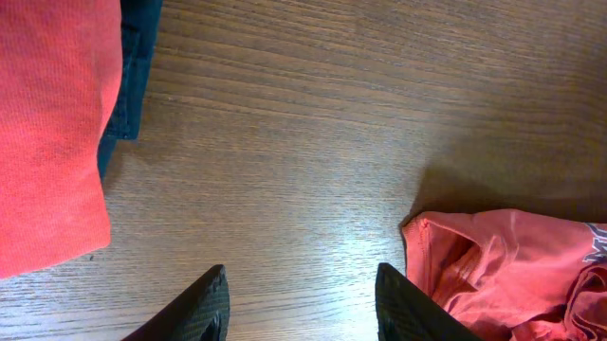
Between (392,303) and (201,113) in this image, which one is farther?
(201,113)

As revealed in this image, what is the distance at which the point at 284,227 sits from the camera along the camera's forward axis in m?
0.217

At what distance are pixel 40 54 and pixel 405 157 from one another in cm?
19.9

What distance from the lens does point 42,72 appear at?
8.5 cm

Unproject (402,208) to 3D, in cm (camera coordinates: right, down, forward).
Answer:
(7.6, 2.9, 23.6)

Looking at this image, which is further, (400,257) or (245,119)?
(400,257)

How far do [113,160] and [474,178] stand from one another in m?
0.252

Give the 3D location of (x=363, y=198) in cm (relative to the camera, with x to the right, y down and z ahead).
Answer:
(4.3, 2.0, 22.3)

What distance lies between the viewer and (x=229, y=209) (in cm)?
20.1

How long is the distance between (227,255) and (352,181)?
0.101 metres

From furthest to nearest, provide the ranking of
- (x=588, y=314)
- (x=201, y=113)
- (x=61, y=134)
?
(x=588, y=314)
(x=201, y=113)
(x=61, y=134)

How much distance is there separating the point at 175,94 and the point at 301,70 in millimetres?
71

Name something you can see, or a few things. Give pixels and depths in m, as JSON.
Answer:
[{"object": "T-shirt", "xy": [503, 276], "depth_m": 0.270}]

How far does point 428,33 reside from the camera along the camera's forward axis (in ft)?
0.613

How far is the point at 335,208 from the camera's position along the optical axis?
22.1 cm

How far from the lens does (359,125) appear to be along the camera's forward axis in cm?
20.0

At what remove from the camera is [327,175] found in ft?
0.685

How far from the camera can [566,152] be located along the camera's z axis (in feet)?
0.835
